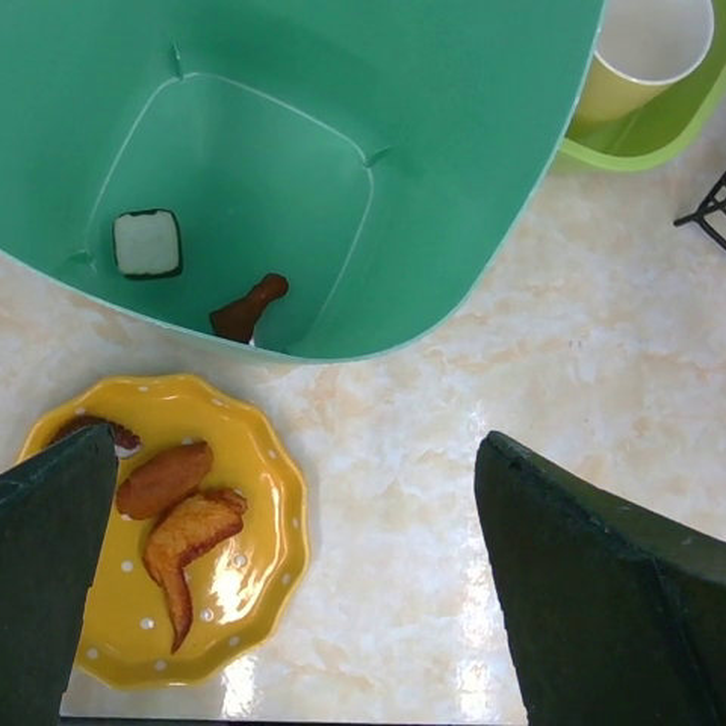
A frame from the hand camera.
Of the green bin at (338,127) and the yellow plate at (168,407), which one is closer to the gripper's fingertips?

yellow plate

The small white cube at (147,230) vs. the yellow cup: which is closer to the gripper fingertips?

small white cube

